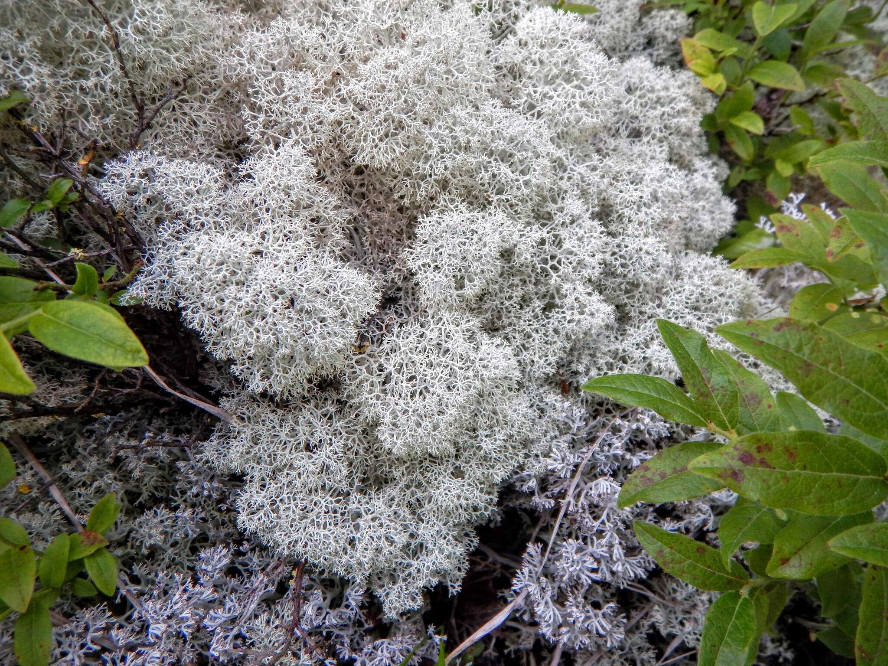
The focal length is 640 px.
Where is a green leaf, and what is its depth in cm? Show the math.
Location: (649, 396)
Endpoints: (590, 379), (705, 419)
Span in pixels = sqrt((705 - 590)^2 + (419 - 379)^2) = 122 px
Physical span ≈ 2.7 cm
Depth = focal length * physical span / span in pixels = 640 * 2.7 / 122 = 14.2 cm
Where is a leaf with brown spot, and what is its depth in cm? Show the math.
Location: (689, 559)
Endpoints: (633, 527), (742, 586)
Span in pixels = sqrt((742 - 633)^2 + (586 - 527)^2) = 124 px
Physical span ≈ 2.8 cm
Depth = focal length * physical span / span in pixels = 640 * 2.8 / 124 = 14.5 cm
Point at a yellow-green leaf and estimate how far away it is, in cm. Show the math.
Location: (87, 334)
Endpoints: (34, 315), (147, 356)
Span in pixels = sqrt((147 - 34)^2 + (356 - 315)^2) = 120 px
Physical span ≈ 2.3 cm
Depth = focal length * physical span / span in pixels = 640 * 2.3 / 120 = 12.3 cm
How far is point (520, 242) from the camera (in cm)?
20.9
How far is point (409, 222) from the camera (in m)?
0.217
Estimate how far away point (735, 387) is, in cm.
14.0
